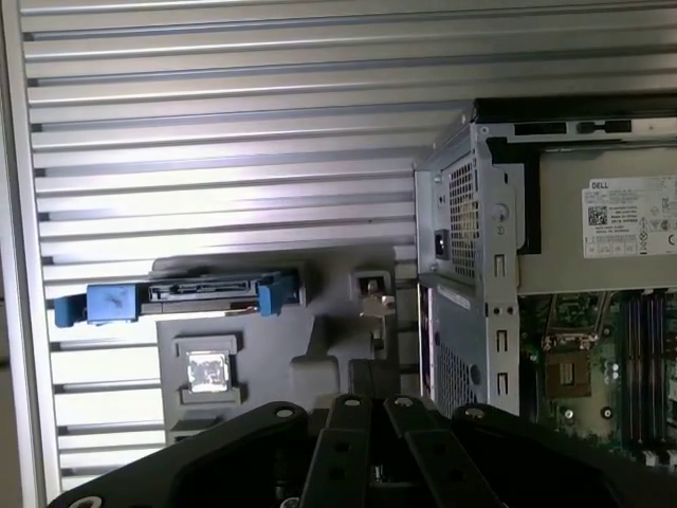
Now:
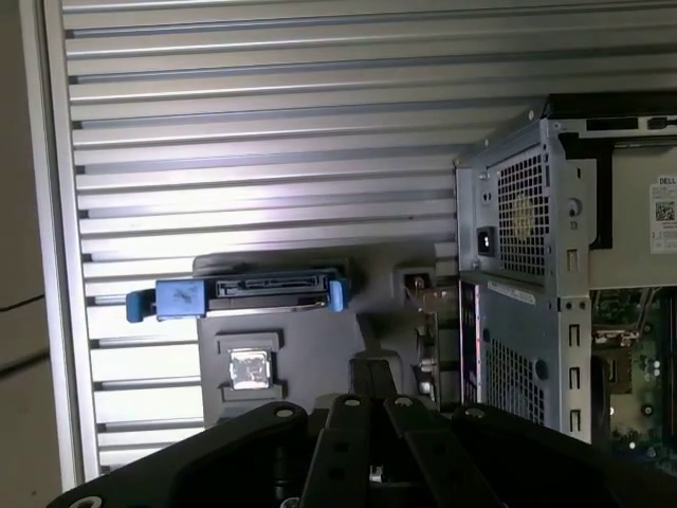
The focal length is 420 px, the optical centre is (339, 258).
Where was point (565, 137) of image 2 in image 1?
[493, 141]
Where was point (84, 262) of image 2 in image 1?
[44, 265]
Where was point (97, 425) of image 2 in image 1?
[58, 428]
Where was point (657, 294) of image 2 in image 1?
[615, 297]
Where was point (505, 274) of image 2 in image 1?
[456, 278]
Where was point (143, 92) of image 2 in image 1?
[102, 95]
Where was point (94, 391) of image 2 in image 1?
[55, 393]
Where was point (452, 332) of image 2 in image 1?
[413, 335]
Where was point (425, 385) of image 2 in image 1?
hidden
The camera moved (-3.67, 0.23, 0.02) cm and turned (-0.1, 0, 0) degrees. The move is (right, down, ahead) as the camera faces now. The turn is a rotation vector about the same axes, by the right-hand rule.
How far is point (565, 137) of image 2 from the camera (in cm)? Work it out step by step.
In image 1: (493, 141)
Lens distortion: small
With the camera's turn undone = (493, 141) rotated by (0.1, 0, 0) degrees = (493, 140)
Shift in x = 493 - 565 = -72 px
Pixels from centre = 493 - 339 = 154 px
Depth = (focal length · move right - pixels from centre · move ahead) / shift = (420 · (-3.67) - 154 · 0.02) / (-72) = (-1541.4 - 3.08) / (-72) = -1544.48 / (-72) = 21.5 cm
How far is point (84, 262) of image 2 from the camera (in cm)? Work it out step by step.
In image 1: (44, 265)
Lens distortion: small
With the camera's turn undone = (44, 265) rotated by (0.1, 0, 0) degrees = (44, 264)
Shift in x = 44 - 84 = -40 px
Pixels from centre = 44 - 339 = -295 px
Depth = (focal length · move right - pixels from centre · move ahead) / shift = (420 · (-3.67) - (-295) · 0.02) / (-40) = (-1541.4 - (-5.9)) / (-40) = -1535.5 / (-40) = 38.4 cm
